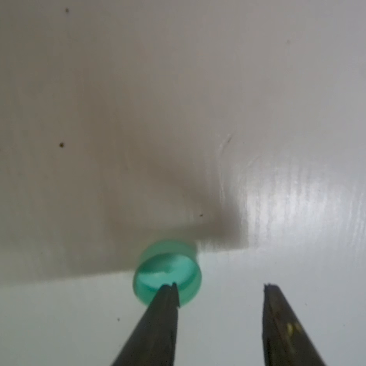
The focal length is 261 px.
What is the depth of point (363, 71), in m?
0.096
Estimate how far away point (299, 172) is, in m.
0.106
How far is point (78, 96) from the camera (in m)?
0.084
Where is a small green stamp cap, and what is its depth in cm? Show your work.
Location: (167, 272)
Edges: (134, 273), (201, 272)
Size in the image = sqrt((201 - 134)^2 + (273 - 272)^2) = 67 px
Physical size: about 2.6 cm
Depth = focal length * physical size / size in the image = 261 * 2.6 / 67 = 10.1 cm
